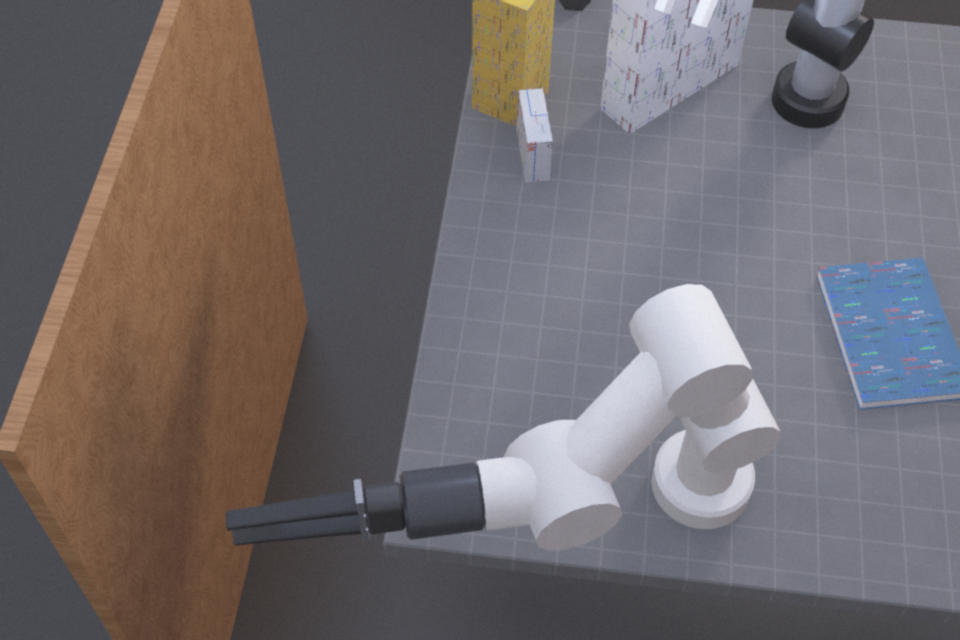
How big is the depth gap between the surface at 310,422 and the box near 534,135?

0.88m

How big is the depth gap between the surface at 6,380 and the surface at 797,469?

1.09m

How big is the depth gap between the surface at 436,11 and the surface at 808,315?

1.55m

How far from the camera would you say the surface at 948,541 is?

1.31m

